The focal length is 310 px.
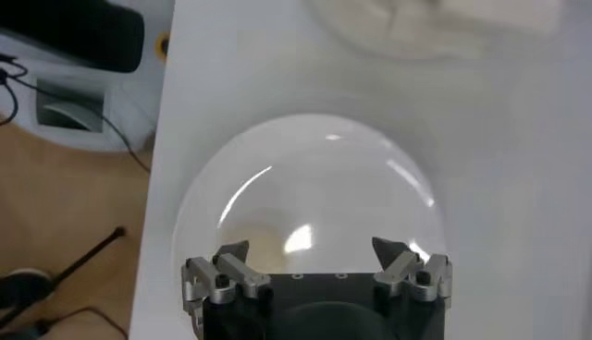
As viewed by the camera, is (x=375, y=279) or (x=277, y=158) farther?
(x=277, y=158)

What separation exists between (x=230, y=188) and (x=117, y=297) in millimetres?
1034

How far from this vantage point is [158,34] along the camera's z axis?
833 mm

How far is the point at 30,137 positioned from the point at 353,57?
1.20m

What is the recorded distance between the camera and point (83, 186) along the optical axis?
3.526 ft

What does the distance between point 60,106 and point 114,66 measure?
18.9cm

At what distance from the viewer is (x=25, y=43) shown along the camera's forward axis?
26.55 inches

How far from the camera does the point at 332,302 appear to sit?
5.38 inches

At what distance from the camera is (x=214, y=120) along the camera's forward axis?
1.162 feet

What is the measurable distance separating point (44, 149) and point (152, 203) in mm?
1016

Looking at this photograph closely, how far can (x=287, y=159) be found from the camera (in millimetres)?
354

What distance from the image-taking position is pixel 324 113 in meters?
0.37

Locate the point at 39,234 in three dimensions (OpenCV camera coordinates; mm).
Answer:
(-913, 213, 1067)

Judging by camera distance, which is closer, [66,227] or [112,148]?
[112,148]

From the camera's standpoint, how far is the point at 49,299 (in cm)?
107.0

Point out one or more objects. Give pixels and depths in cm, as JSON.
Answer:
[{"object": "bare plate", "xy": [305, 176], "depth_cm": 35.9}]

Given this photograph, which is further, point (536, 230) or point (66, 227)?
point (66, 227)

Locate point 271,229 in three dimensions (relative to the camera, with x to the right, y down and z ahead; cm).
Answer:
(-3.2, 6.5, 35.6)
